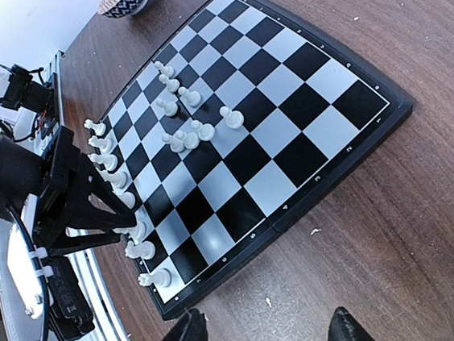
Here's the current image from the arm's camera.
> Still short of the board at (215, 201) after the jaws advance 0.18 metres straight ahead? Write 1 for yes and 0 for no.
0
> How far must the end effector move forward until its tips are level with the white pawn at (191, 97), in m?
About 0.203 metres along the axis.
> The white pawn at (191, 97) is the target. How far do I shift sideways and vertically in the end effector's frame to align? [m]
You'd move 0.071 metres left and 0.054 metres up.
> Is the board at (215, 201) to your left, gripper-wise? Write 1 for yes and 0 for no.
1
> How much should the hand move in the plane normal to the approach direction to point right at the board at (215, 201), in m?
You'd move 0.041 metres left and 0.024 metres down.
